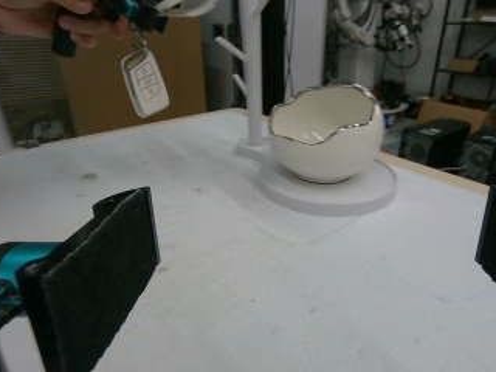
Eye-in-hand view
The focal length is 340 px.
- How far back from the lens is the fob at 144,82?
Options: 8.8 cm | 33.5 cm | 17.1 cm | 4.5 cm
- 33.5 cm
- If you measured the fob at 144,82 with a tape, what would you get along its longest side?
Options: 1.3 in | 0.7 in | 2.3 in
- 2.3 in
